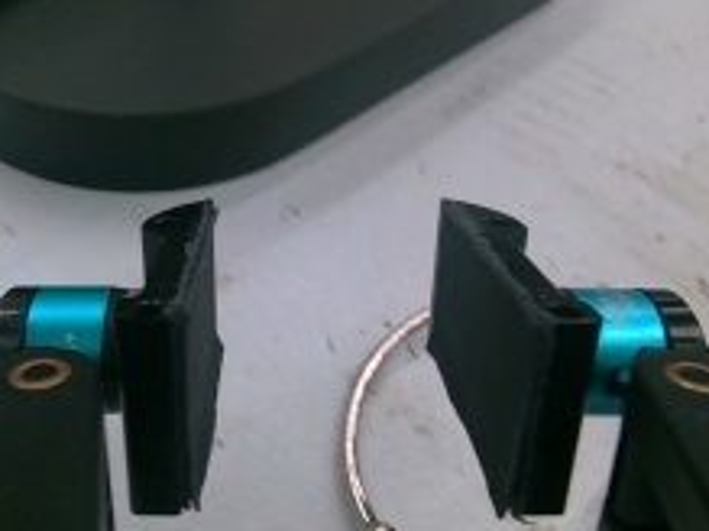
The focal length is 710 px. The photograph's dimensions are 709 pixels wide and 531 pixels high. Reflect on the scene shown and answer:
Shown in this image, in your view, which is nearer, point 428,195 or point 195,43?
point 428,195

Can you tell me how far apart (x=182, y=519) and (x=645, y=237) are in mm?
158

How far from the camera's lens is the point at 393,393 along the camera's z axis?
0.579 ft

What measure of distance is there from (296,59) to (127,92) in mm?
63

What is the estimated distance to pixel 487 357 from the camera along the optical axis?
94 mm

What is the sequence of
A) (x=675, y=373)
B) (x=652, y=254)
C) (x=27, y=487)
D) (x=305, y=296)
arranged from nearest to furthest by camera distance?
(x=27, y=487) < (x=675, y=373) < (x=305, y=296) < (x=652, y=254)

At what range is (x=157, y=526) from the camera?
147 millimetres

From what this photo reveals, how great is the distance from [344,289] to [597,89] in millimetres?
140

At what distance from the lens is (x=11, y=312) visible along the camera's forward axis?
0.259ft

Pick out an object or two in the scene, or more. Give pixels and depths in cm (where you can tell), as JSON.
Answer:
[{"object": "ring", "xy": [357, 399]}, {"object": "tray", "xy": [228, 137], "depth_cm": 20.1}]

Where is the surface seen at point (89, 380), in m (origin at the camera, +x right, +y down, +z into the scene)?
(-0.027, 0.012, 0.069)

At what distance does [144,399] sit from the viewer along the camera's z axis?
0.078 meters

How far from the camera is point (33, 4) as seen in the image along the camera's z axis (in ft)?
0.840

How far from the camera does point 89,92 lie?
0.754ft

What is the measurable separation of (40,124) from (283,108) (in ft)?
0.227

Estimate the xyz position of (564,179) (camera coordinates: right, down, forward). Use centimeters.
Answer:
(6.7, -2.8, 23.6)

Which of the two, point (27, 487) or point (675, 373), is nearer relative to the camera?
point (27, 487)

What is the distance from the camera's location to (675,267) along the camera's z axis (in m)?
0.219
